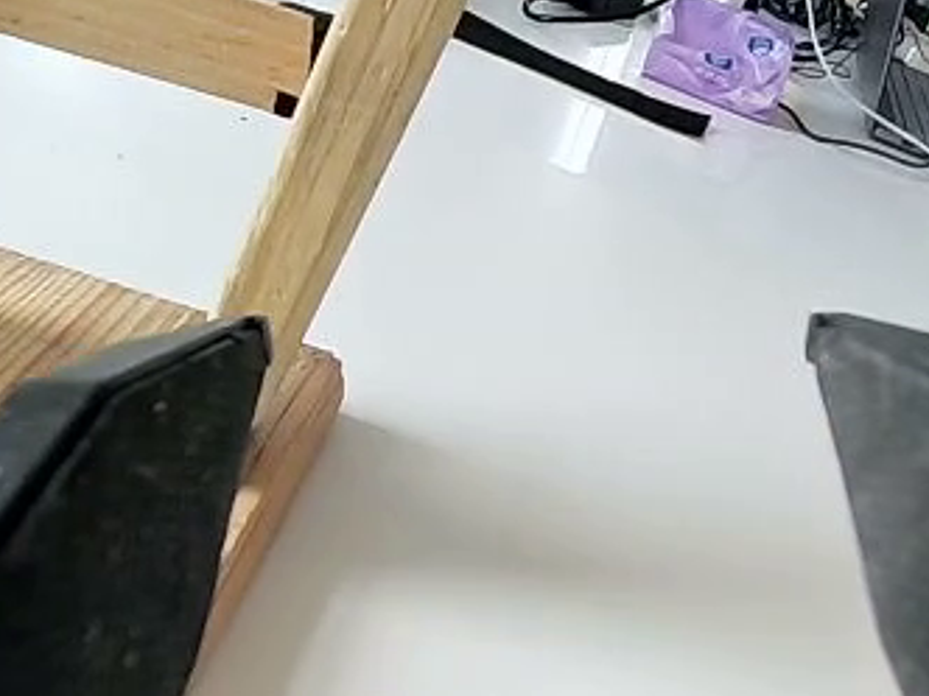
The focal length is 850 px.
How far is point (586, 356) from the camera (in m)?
0.361
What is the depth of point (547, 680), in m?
0.235
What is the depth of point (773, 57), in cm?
67.9
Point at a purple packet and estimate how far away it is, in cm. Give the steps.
Position in the image: (720, 54)
Edges: (663, 30), (788, 79)
Apparent span = √((788 - 663)² + (79 - 30)²) = 134 px
Real span ≈ 10.8 cm
Distance from the camera = focal length × real span / apparent span = 850 × 10.8 / 134 = 68.5 cm
